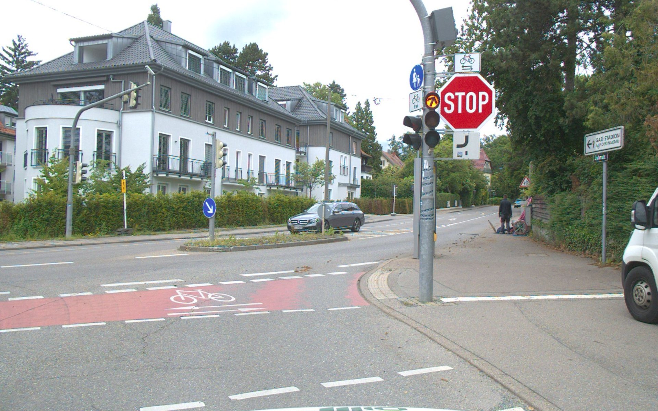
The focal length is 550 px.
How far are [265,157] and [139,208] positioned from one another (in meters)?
21.4

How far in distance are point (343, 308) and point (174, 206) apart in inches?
893

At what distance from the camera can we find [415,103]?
9.14 meters

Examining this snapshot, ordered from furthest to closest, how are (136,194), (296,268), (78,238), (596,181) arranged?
(136,194) → (78,238) → (596,181) → (296,268)

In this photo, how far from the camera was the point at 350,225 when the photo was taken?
27.4 m

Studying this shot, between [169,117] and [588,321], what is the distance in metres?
33.3

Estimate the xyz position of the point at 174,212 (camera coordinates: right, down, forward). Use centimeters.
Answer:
(-845, 54, 2934)

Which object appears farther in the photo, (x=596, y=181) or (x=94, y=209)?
(x=94, y=209)

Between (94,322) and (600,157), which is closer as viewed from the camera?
(94,322)

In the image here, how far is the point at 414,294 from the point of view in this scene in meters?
9.44

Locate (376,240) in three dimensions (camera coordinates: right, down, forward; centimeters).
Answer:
(173, 148, 2258)

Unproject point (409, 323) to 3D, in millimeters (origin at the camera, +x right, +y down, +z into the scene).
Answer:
(994, 1535, 7317)

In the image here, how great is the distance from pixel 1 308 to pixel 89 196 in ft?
85.8

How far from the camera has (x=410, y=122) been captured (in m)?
9.11

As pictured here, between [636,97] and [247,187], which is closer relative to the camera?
[636,97]

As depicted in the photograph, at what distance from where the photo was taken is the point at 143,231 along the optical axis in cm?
2790

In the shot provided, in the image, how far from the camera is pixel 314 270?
12.8 metres

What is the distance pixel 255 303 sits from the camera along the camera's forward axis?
27.7 ft

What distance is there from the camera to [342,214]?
26.8 meters

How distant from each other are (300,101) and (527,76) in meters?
46.1

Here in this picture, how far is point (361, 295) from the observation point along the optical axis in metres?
9.69

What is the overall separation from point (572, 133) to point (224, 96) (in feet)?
94.6

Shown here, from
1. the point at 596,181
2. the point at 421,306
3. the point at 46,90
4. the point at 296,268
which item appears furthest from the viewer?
the point at 46,90
